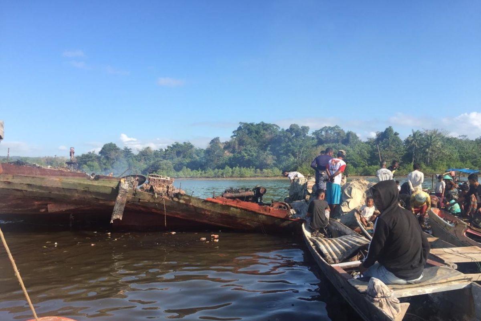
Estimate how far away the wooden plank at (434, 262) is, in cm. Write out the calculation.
Edges: (427, 259), (445, 265)
Actual size ≈ 29.9 cm
Size in the image = √((445 - 427)² + (265 - 259)²) = 19 px
Focal length ≈ 310 px
Distance from the camera = focal length × actual size / size in the image = 310 × 29.9 / 19 = 487.8 cm
